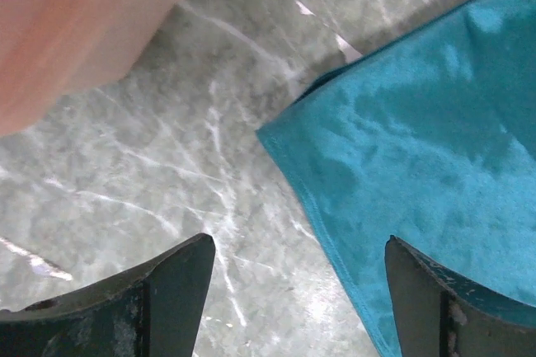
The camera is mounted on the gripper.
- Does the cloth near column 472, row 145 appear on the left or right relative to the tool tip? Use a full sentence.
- For alignment with the cloth near column 472, row 145, the direction of travel is right.
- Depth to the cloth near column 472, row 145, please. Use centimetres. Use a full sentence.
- The estimated depth of the cloth near column 472, row 145 from the camera is 23.4 centimetres.
